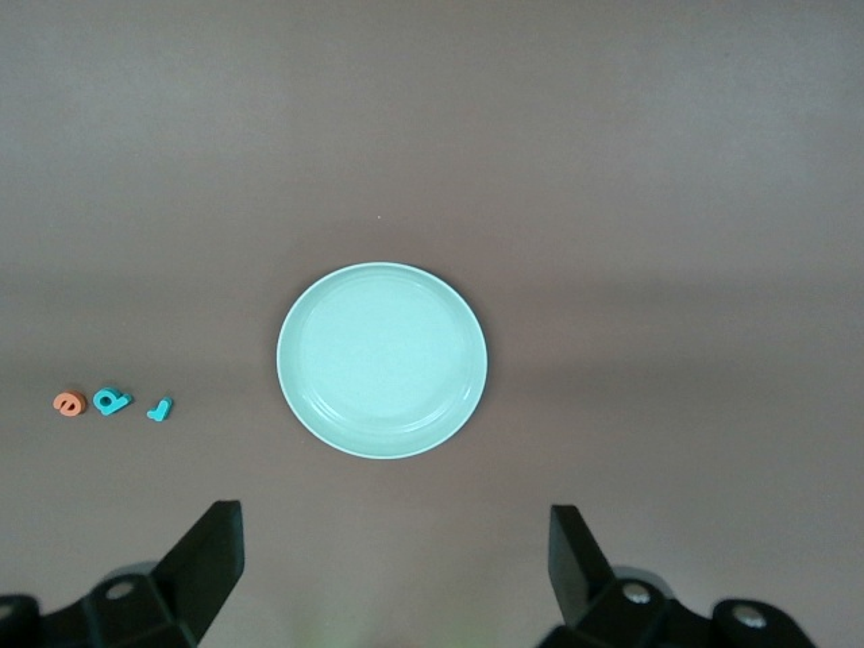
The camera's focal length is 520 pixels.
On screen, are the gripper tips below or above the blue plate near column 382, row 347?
Below.
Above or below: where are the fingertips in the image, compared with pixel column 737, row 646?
Above.
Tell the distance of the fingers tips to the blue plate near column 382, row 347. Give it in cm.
~35.1 centimeters.
